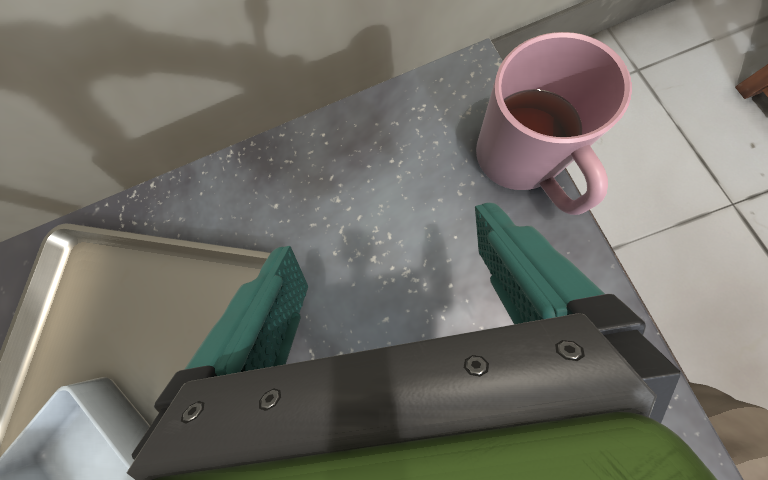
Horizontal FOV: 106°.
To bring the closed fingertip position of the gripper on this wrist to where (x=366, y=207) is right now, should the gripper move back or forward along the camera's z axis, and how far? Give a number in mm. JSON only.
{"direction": "forward", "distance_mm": 121}

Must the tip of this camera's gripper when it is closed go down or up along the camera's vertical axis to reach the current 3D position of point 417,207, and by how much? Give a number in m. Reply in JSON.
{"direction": "up", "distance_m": 0.035}

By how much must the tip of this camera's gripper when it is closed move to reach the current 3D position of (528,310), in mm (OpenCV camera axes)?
(47, 19, -57)

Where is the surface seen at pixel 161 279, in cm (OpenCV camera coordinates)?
(-21.9, 3.9, 28.5)

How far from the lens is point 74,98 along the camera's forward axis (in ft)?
1.64

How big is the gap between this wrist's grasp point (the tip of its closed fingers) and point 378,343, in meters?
0.13

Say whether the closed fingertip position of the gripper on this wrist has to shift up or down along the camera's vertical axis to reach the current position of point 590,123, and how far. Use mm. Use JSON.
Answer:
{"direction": "up", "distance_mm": 90}

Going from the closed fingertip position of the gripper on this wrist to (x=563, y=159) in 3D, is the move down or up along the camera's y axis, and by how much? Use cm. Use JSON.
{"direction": "up", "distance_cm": 5.9}

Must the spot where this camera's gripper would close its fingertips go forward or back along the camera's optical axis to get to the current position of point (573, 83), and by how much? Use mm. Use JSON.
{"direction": "forward", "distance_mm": 62}

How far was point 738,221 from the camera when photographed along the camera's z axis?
65.9 centimetres

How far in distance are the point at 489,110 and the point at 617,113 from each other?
7.4cm

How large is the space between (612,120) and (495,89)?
0.07 meters

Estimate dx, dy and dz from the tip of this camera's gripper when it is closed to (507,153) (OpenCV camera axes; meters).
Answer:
(0.088, -0.067, 0.056)

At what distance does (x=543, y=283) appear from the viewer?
8.6cm

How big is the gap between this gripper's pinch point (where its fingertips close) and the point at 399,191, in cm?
13.0

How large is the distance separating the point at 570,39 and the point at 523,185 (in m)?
0.10

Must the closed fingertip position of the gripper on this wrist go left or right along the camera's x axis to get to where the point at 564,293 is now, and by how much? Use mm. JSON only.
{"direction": "right", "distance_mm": 49}

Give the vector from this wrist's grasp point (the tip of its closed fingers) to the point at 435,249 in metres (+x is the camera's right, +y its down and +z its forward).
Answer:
(0.045, 0.004, 0.104)

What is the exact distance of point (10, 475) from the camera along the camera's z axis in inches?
9.30

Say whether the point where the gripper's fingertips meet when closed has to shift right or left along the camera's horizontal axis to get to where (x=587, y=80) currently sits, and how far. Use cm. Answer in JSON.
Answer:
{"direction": "right", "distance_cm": 14.3}
